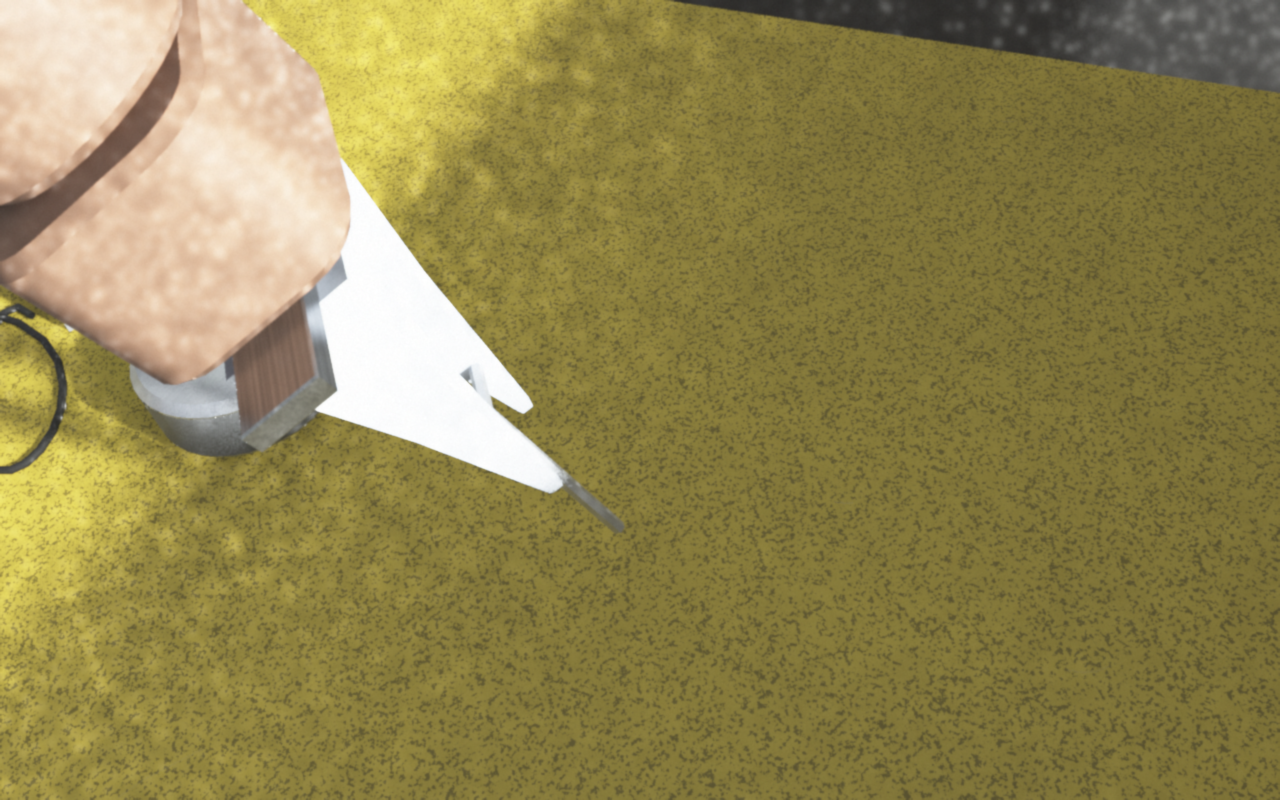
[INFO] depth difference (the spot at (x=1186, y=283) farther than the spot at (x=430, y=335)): 18.6 centimeters
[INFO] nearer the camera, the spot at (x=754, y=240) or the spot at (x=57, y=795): the spot at (x=57, y=795)
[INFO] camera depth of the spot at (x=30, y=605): 47.3 centimeters
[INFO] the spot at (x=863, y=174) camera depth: 57.7 centimeters
